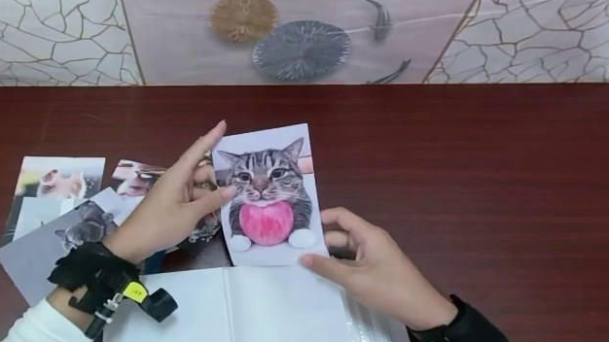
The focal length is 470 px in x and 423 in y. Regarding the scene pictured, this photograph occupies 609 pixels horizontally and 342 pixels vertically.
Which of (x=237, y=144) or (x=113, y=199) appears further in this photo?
(x=113, y=199)

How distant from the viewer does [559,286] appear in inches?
21.48

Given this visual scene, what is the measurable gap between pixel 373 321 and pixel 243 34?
1.270ft

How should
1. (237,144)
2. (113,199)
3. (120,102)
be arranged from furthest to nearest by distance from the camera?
(120,102), (113,199), (237,144)

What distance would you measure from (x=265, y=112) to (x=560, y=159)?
0.378 metres

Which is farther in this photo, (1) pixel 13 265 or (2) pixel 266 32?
(2) pixel 266 32

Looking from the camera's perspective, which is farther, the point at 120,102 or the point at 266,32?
the point at 120,102

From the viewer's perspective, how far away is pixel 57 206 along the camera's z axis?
0.520 meters

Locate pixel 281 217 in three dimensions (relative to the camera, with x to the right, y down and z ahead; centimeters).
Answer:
(-2.3, 5.1, 46.5)

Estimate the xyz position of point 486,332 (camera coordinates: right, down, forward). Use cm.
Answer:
(13.8, 13.9, 38.7)

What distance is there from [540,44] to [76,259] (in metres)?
0.607

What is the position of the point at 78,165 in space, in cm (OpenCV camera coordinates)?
(-28.2, -0.8, 55.5)

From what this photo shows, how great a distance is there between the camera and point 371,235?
425 mm

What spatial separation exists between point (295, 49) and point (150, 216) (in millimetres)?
311

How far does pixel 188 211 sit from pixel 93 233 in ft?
0.485

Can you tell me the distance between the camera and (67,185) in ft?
1.766

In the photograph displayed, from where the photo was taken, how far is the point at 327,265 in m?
0.435

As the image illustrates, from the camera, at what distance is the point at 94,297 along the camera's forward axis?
0.386 m

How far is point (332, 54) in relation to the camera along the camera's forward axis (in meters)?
0.619

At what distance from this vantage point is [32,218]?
1.657ft

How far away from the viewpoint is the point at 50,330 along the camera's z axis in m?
0.367

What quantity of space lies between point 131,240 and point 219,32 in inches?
11.90

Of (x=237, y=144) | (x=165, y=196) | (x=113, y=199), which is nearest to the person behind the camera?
(x=165, y=196)
